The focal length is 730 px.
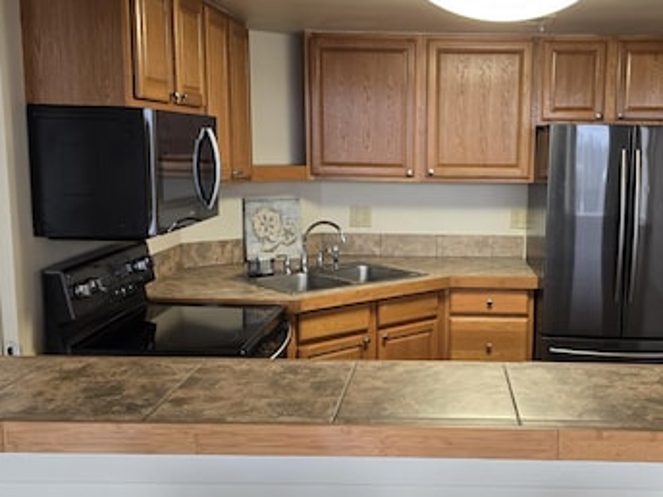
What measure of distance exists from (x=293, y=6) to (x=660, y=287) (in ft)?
6.64

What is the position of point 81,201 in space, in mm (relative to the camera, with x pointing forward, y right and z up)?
(2273, -721, 135)

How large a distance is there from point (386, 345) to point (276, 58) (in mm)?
1592

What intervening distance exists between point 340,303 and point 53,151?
130cm

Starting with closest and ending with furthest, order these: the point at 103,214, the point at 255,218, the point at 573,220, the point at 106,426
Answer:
the point at 106,426, the point at 103,214, the point at 573,220, the point at 255,218

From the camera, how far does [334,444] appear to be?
4.19 ft

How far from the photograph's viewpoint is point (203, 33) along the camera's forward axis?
297 centimetres

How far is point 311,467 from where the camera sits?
133 cm

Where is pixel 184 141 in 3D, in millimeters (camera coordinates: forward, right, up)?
(2487, -470, 346)

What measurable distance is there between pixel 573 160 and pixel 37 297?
2.18 meters

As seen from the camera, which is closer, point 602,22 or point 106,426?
point 106,426

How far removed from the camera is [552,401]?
136cm

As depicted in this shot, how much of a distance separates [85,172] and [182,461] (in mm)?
1186

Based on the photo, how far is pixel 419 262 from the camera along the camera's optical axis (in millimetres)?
3924

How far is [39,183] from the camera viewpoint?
2291 millimetres

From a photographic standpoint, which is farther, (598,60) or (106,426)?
(598,60)

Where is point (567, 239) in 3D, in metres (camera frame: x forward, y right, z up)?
(3.20, 1.07, 0.04)

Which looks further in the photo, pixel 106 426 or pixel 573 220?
pixel 573 220

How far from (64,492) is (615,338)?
2.52 metres

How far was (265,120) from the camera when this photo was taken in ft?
12.6

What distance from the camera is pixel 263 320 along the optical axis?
268 centimetres

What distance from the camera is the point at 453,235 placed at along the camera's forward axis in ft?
13.4

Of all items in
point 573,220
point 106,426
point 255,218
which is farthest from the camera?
point 255,218
